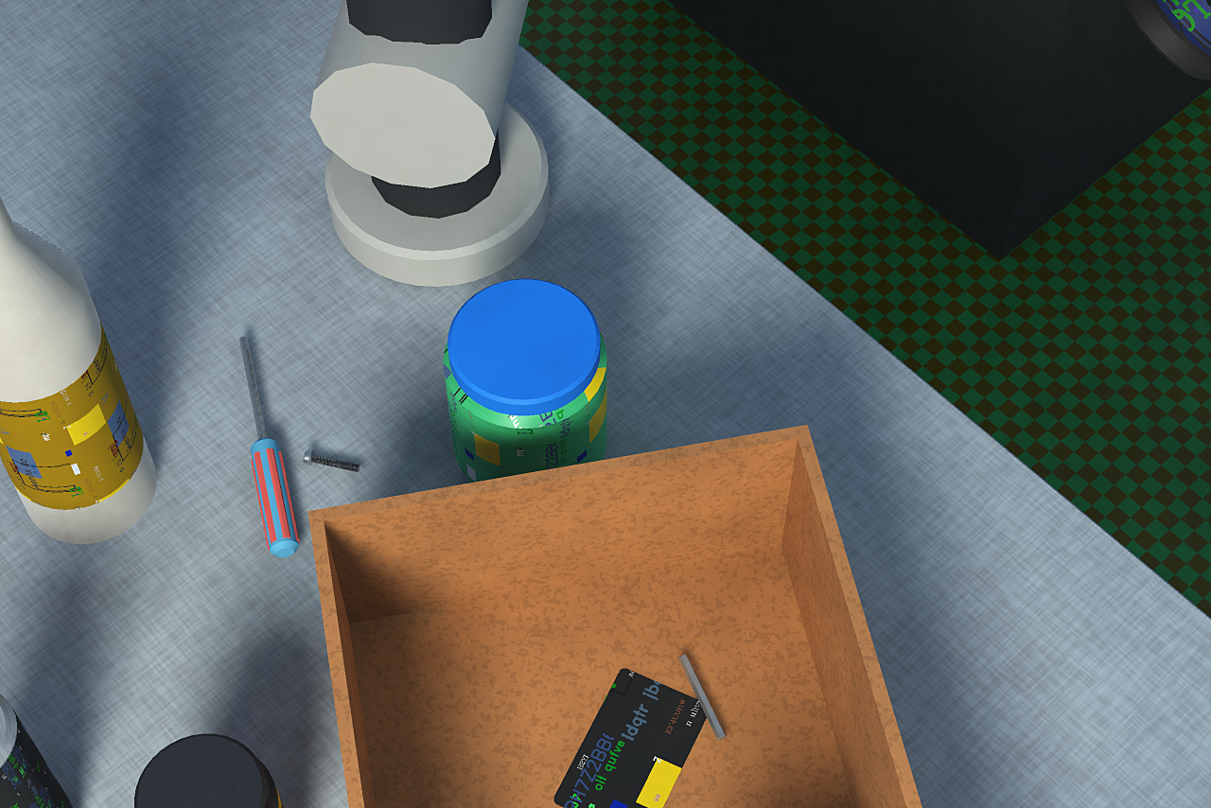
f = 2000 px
[request] What's the 3D distance the jar near <525, 380> to the screwdriver near <270, 477> in centimeters? A rough figure will do.
[reply] The distance of the jar near <525, 380> from the screwdriver near <270, 477> is about 17 centimetres.
[request] What's the 3D distance the bolt near <330, 462> to the point at <66, 795> in centimeters? A rough figure will do.
[reply] The distance of the bolt near <330, 462> from the point at <66, 795> is about 24 centimetres.
[request] What's the 3D distance the point at <61, 524> to the point at <467, 103> in centimeters? A rough figure will do.
[reply] The distance of the point at <61, 524> from the point at <467, 103> is about 33 centimetres.
[request] What's the 3D distance the point at <499, 184> to the point at <134, 446> in centimeters? A rough figure will do.
[reply] The distance of the point at <499, 184> from the point at <134, 446> is about 28 centimetres.
